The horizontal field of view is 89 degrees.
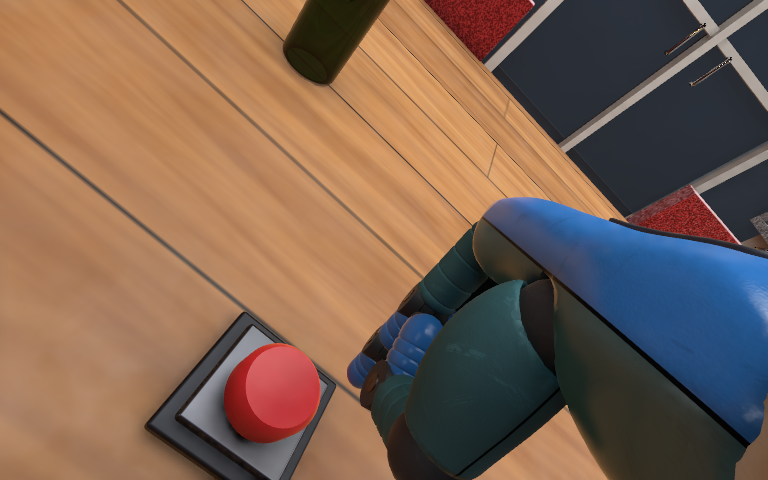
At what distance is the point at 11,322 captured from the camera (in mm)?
160

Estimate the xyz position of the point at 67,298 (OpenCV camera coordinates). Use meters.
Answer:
(-0.143, 0.026, 0.176)

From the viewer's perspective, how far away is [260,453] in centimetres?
17.8

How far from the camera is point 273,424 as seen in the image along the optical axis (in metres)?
0.166

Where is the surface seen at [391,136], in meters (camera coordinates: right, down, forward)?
(0.008, -0.116, 0.436)

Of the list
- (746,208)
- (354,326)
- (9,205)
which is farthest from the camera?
(746,208)

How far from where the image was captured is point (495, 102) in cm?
76.3

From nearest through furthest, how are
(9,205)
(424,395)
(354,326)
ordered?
(424,395) < (9,205) < (354,326)

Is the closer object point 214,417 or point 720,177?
point 214,417

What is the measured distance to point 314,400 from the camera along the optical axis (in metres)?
0.183

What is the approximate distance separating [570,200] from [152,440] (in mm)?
747

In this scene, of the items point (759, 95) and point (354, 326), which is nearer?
point (354, 326)

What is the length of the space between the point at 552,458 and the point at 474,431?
0.307 metres

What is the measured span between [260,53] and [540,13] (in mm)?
2709

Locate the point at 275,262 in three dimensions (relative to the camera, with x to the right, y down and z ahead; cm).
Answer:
(-7.1, 1.5, 25.5)

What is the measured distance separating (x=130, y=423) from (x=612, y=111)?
3.132 metres

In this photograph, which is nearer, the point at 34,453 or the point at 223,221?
the point at 34,453

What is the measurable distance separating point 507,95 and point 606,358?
887mm

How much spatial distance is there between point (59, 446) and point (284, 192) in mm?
189

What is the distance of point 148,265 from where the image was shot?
0.205 metres

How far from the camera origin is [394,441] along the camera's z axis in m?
0.099

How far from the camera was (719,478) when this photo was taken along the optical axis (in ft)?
0.152

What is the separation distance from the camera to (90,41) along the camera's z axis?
0.253 m
